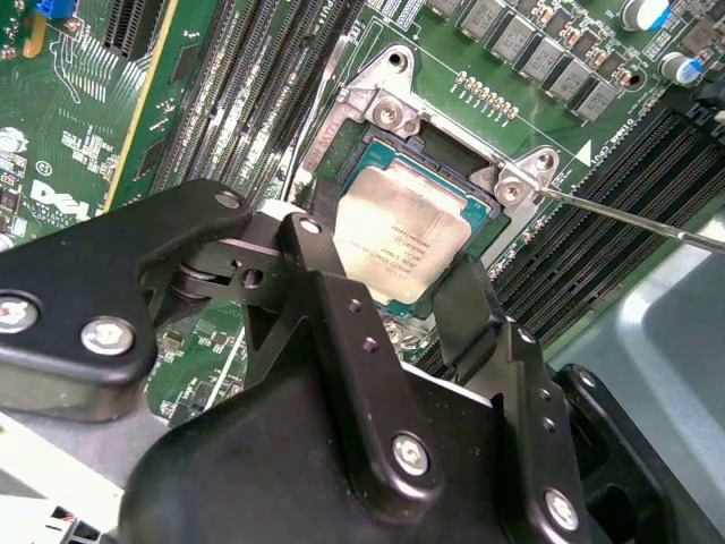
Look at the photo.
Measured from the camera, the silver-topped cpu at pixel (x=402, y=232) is 5.9 inches away.
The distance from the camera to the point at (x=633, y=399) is 5.9 inches.
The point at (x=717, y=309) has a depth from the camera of 5.6 inches.
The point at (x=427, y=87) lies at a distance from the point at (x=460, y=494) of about 4.3 inches.
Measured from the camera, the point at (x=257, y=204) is 5.9 inches away.
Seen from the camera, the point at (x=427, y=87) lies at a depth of 5.2 inches.
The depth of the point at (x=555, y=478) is 2.8 inches.
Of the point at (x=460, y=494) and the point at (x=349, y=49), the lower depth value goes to the point at (x=460, y=494).
